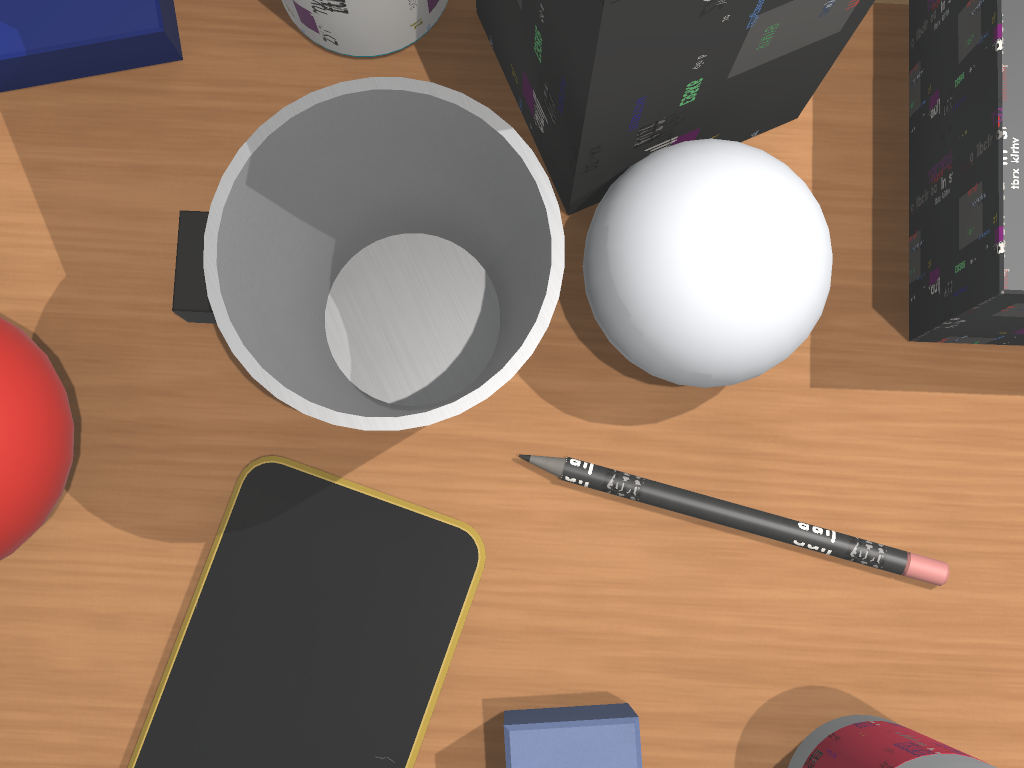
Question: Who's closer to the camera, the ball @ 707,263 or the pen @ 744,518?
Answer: The ball.

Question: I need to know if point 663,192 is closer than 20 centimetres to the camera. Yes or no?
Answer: No.

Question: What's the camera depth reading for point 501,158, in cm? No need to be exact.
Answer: 32 centimetres.

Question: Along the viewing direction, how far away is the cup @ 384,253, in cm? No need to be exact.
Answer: 39 centimetres.

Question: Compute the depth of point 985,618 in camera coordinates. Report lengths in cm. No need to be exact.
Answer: 38 centimetres.

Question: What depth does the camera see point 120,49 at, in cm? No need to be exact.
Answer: 39 centimetres.

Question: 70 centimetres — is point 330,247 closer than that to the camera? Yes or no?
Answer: Yes.

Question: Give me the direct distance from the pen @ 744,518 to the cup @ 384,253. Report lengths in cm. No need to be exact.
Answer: 13 centimetres.

